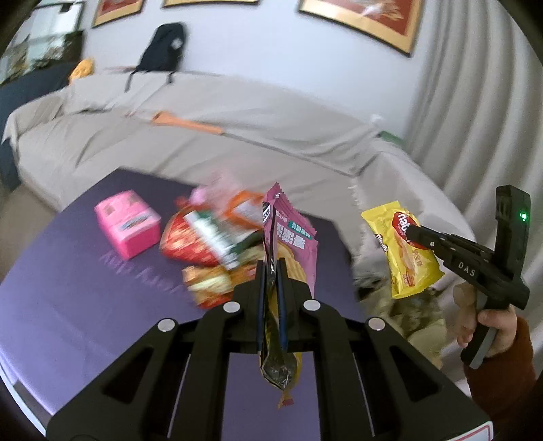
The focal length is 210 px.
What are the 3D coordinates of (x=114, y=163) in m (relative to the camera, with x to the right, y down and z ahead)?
(-0.525, -0.183, 0.549)

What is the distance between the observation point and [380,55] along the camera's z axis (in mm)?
798

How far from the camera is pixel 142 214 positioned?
280mm

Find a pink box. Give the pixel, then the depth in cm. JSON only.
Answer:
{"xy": [127, 224], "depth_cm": 25.5}

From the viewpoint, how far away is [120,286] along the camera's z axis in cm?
22.0

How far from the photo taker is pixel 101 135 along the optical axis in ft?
2.220

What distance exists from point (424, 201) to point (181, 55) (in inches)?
57.32

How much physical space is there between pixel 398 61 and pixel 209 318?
1.427 metres

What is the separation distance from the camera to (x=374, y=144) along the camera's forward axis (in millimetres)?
824

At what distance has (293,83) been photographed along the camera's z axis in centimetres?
100.3

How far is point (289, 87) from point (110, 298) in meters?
1.222

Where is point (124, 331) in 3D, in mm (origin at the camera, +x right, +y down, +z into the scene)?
(-172, 137, 175)

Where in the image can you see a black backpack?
(163, 48)

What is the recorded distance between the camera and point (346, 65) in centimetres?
88.7

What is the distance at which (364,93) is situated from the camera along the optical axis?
0.958 meters

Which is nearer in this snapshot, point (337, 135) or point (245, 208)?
point (245, 208)

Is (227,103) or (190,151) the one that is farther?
(227,103)

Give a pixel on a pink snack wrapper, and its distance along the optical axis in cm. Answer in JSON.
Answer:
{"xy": [294, 237], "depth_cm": 13.6}

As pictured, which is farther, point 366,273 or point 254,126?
point 254,126

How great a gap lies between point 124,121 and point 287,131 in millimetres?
894

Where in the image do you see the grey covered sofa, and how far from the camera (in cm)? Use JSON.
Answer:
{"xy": [238, 119], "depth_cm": 91.6}

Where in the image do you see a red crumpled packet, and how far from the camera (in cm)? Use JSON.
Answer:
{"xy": [185, 243], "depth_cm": 26.4}

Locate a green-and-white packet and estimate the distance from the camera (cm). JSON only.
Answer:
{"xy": [214, 237], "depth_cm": 24.1}
